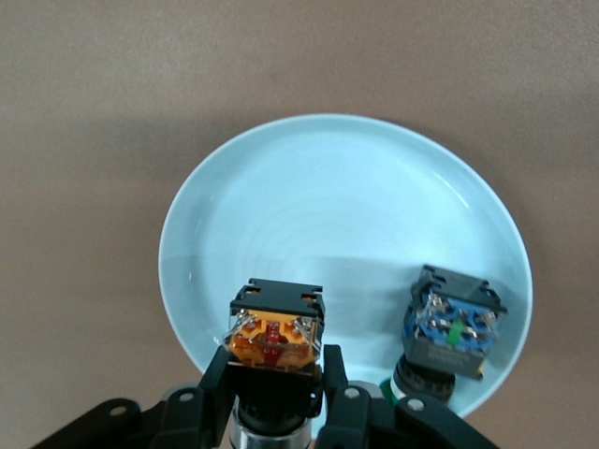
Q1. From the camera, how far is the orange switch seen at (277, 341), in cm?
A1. Approximately 12.9 centimeters.

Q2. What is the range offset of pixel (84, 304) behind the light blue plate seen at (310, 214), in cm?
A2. It's 6.3 centimeters farther away.

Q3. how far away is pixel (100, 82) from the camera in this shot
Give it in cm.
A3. That's 18.9 centimeters.

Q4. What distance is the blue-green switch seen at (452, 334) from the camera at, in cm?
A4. Roughly 16.1 centimeters from the viewpoint.

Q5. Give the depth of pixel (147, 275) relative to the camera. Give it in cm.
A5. I'd estimate 22.7 centimeters.

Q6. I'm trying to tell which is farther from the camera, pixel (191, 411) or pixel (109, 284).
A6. That's pixel (109, 284).

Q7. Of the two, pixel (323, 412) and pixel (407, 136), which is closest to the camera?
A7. The closer one is pixel (407, 136).

